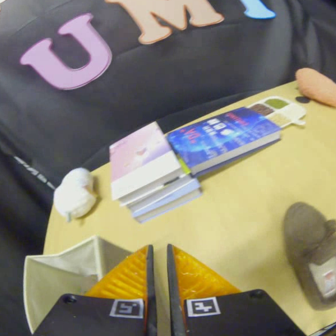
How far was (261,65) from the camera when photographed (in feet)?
2.131

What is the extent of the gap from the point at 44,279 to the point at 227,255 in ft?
1.183

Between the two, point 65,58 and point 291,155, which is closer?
point 291,155

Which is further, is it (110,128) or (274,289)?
(110,128)

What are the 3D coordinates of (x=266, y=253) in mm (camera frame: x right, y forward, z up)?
(180, 274, -172)

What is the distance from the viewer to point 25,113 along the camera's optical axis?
58.4 cm

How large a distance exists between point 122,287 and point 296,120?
60.8 cm

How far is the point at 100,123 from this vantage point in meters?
0.736

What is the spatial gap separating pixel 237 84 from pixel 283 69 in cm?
27.4

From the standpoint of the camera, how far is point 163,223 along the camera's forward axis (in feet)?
1.355

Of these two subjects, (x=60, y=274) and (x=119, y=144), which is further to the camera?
(x=119, y=144)

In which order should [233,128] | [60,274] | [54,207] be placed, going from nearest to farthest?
[60,274] < [233,128] < [54,207]

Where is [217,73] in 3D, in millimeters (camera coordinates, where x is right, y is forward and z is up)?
(208, 678, 454)

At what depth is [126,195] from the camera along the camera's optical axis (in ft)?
1.262

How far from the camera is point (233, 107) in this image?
0.657m

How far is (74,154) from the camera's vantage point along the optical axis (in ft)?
2.559

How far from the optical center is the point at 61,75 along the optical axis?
55.4cm

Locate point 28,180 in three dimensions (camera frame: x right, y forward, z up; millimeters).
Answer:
(-628, 689, -53)

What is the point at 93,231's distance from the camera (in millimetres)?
483

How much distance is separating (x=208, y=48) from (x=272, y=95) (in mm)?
337

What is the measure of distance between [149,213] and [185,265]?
331 mm

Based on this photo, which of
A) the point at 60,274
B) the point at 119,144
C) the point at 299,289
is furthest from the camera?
the point at 119,144

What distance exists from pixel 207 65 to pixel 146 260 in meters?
0.787
